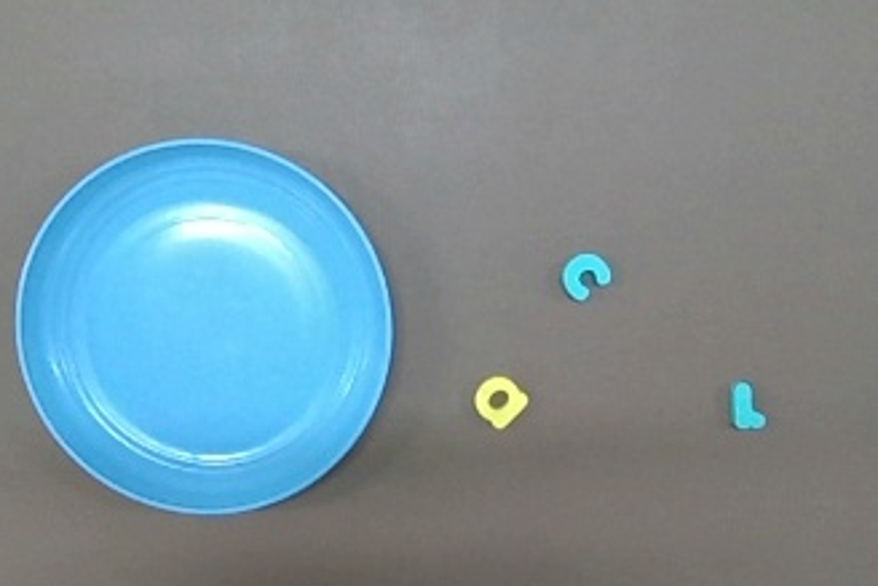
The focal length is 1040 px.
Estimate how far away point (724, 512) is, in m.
0.57
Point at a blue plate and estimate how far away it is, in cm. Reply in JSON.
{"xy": [202, 314], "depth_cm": 55.9}
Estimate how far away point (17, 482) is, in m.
0.58
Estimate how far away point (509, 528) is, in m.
0.58
